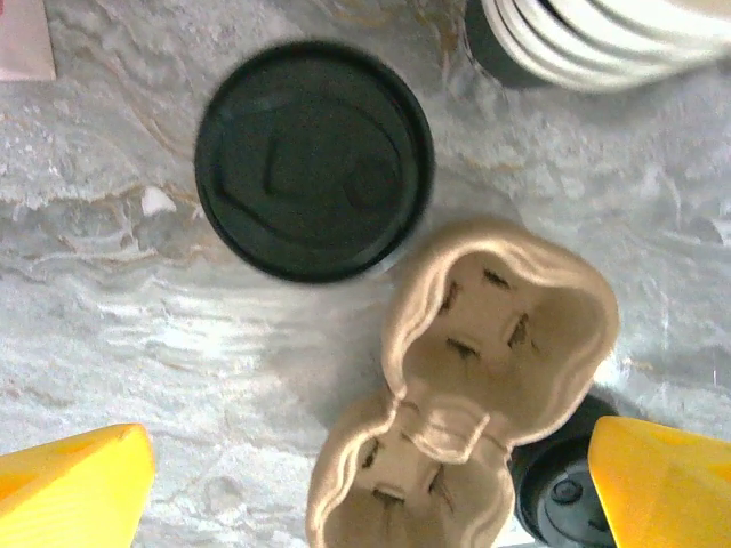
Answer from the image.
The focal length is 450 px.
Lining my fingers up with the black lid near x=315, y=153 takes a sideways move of 18 mm to the left.
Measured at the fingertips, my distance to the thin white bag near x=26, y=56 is 305 mm.
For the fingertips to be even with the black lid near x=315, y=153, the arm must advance 84 mm.
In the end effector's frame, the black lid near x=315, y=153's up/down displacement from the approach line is 45 mm up.
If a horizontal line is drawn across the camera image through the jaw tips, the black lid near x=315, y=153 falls above it.
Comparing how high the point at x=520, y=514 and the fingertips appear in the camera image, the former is lower.
